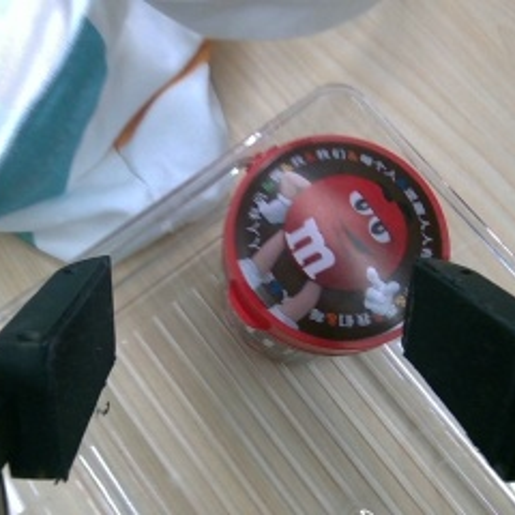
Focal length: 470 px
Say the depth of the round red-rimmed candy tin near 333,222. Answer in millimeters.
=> About 131 mm
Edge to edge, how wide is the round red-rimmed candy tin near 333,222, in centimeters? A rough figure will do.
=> About 6 cm
